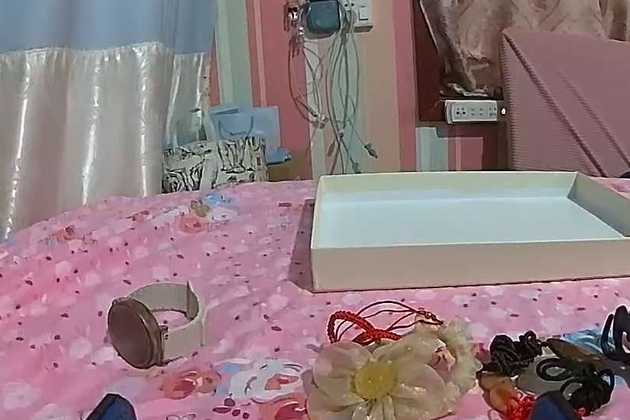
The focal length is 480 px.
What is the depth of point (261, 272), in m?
0.389
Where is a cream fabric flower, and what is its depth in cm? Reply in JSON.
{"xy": [375, 394], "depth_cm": 21.3}
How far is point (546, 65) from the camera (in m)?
1.098
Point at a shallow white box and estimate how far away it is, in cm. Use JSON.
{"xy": [384, 230], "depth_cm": 46.8}
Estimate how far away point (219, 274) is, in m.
0.387
